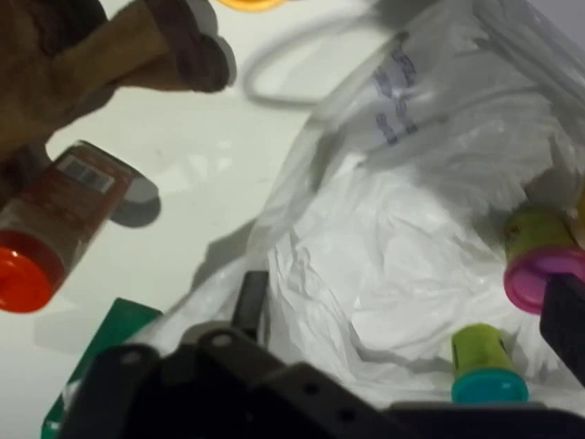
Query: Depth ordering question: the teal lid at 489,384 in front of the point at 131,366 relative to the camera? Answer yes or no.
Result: no
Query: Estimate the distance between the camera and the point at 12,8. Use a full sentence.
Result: From the lens, the point at 12,8 is about 23.5 cm away.
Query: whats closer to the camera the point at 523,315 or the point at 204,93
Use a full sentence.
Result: Of the point at 204,93 and the point at 523,315, the one nearer the lens is the point at 204,93.
